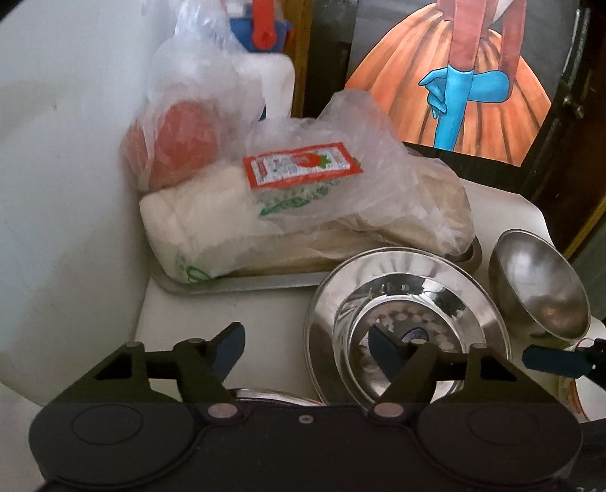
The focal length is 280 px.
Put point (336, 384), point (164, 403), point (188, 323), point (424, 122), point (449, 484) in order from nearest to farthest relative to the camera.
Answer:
point (449, 484) < point (164, 403) < point (336, 384) < point (188, 323) < point (424, 122)

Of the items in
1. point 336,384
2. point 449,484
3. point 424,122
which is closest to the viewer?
point 449,484

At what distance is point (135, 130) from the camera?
153 mm

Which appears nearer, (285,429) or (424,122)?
(285,429)

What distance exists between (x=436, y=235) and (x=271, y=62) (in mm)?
199

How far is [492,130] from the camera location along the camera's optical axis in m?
0.568

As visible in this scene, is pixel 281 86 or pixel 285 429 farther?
pixel 281 86

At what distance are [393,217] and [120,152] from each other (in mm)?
206

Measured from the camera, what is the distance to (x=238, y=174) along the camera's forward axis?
0.184 m

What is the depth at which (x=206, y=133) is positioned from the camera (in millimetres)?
168

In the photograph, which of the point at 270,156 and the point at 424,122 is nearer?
the point at 270,156

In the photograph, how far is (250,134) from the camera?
0.196 metres

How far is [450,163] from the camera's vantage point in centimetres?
65.8

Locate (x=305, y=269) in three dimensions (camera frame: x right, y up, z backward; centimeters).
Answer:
(0.0, -0.6, -21.7)

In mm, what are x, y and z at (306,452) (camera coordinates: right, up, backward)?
(0, -38, -46)

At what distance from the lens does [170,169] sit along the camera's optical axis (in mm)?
165

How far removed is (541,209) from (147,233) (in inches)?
42.37

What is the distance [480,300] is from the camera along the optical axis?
0.650 feet

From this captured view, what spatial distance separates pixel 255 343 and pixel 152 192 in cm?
12.9

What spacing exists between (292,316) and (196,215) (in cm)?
9.7

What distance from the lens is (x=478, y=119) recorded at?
54.5cm

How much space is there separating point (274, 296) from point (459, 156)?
680mm

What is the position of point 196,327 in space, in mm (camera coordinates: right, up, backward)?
(-78, -48, -188)
